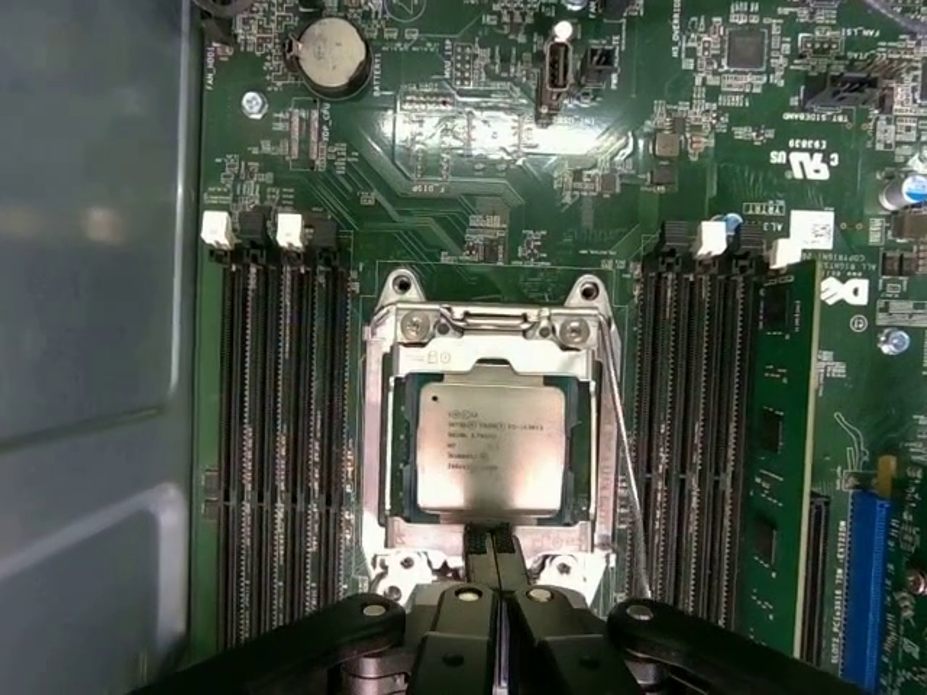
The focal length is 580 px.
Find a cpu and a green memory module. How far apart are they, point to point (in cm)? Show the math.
Cpu: at (491, 448), depth ~ 16.7 cm
Green memory module: at (777, 436), depth ~ 15.5 cm
Offset across the image ~ 7.7 cm
Depth offset = 16.7 - 15.5 = 1.2 cm
Straight-line distance = sqrt(offset across the image**2 + depth offset**2) = sqrt(7.7**2 + 1.2**2) = 7.8 cm
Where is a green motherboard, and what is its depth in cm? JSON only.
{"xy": [478, 132], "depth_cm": 17.2}
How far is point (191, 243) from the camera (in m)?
0.172
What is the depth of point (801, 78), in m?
0.171
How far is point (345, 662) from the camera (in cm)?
9.7
